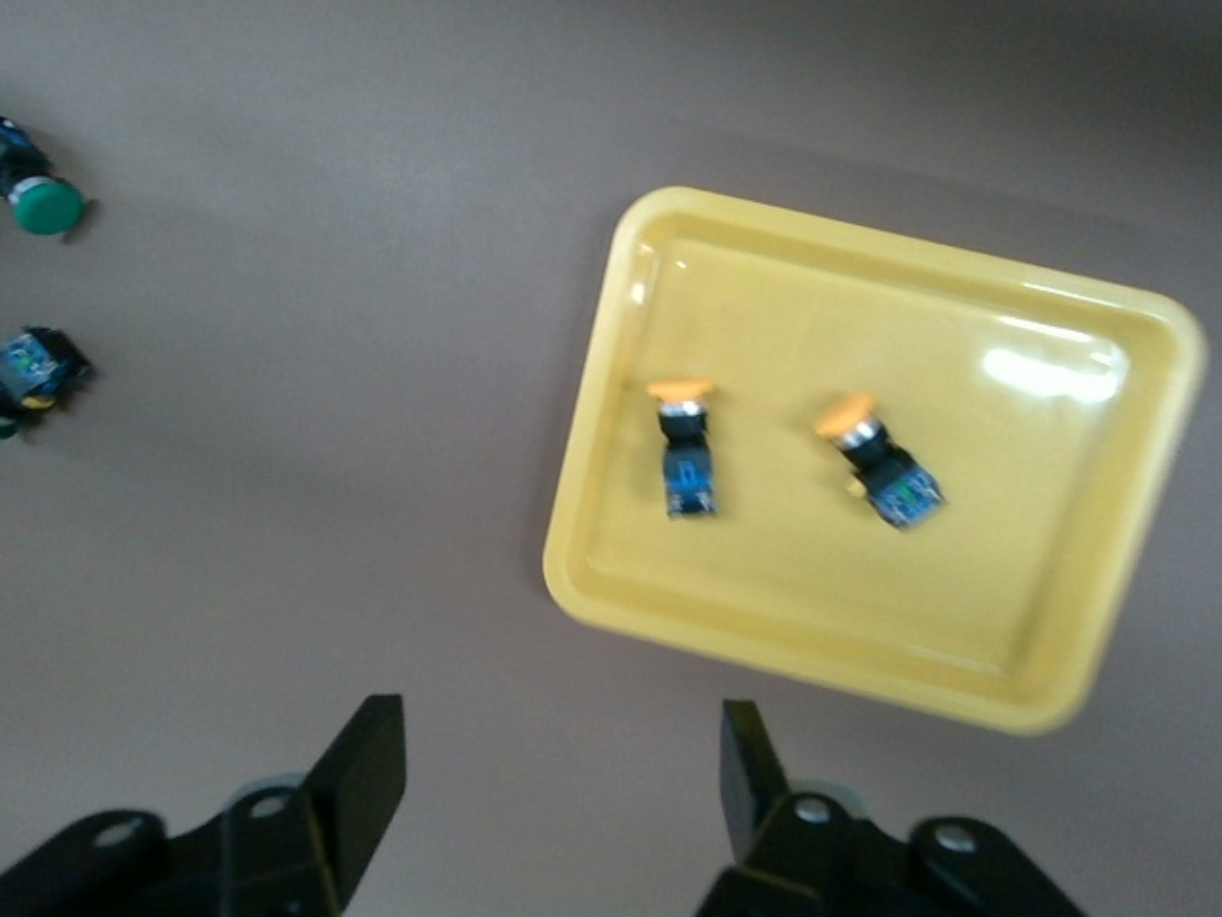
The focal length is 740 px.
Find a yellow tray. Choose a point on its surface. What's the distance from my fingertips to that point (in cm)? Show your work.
Where the fingertips would meet: pixel (567, 730), depth: about 16.4 cm
Yellow tray: pixel (1037, 386), depth: about 44.0 cm
Ahead = object depth - fingertip depth = 44.0 - 16.4 = 27.6 cm
Right of the fingertips: about 26.4 cm
Down from the fingertips: about -10.5 cm
Straight-line distance = sqrt(ahead^2 + right^2 + down^2) = sqrt(27.6^2 + 26.4^2 + (-10.5)^2) = 39.6 cm
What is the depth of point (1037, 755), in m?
0.469
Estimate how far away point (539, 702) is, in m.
0.498
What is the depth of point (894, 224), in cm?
43.4
